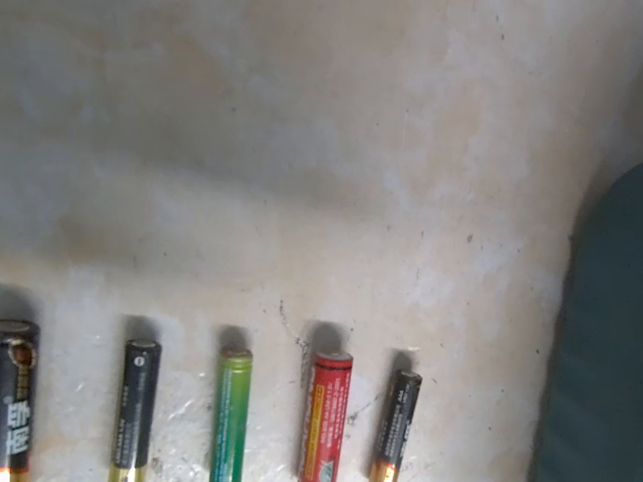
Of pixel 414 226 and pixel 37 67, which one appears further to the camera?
pixel 414 226

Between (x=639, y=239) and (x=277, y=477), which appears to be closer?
(x=639, y=239)

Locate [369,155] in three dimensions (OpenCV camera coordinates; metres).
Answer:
(0.016, -0.025, 0.165)

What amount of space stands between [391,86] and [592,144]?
0.08 meters

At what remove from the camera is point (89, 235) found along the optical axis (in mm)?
153

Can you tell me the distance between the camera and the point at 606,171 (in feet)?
0.59

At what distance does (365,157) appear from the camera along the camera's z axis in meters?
0.17

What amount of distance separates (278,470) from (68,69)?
4.99 inches

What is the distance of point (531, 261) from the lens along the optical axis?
0.18 m

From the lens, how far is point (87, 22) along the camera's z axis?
149 mm

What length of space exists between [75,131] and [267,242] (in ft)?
0.18

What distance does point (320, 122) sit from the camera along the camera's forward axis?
161 mm

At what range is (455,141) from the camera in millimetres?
169

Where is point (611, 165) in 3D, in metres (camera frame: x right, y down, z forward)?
(0.113, -0.028, 0.181)

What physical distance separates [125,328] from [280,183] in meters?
0.06

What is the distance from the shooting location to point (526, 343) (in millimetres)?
181

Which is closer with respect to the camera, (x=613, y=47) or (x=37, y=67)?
(x=37, y=67)

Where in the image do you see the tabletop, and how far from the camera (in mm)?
[403,100], 165 mm
